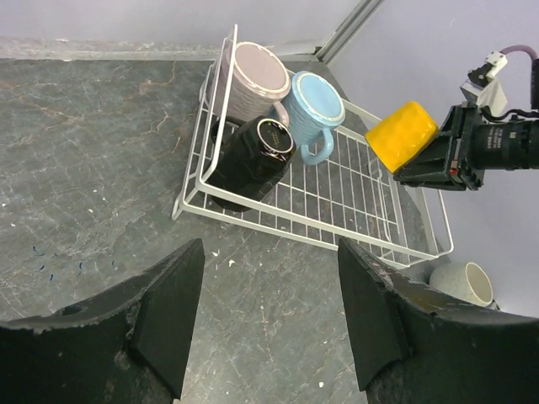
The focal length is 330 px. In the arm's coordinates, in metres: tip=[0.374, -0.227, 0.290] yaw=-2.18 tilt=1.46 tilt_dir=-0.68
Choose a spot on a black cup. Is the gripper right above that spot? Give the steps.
Black cup: at (255, 156)
Where the gripper would land: (145, 338)
Gap right in the picture: about 0.054 m
Gap up in the picture: about 0.167 m
Picture right, in the arm's axes = (cos(yaw), sin(yaw)) = (cos(-2.18), sin(-2.18)) = (-0.572, -0.820)
Picture up, in the arm's axes = (-sin(yaw), cos(yaw)) = (0.820, -0.572)
Move = gap right * picture right + gap up * picture up = 0.054 * (-0.572, -0.820) + 0.167 * (0.820, -0.572) = (0.106, -0.140) m
New position = tip + move = (0.374, -0.227) + (0.106, -0.140) = (0.480, -0.367) m
Distance to move = sqrt(0.106^2 + (-0.140)^2) = 0.176 m
Lined up (within 0.02 m)? 0.176 >= 0.02, so no
